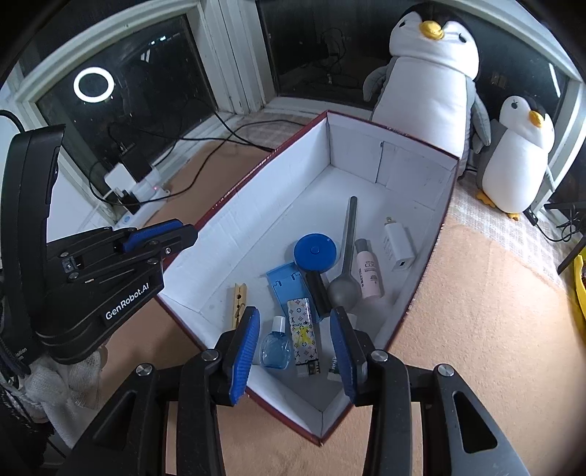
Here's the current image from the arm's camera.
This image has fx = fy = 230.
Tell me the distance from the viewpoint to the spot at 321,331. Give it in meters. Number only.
0.227

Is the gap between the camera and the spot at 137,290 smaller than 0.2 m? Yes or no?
Yes.

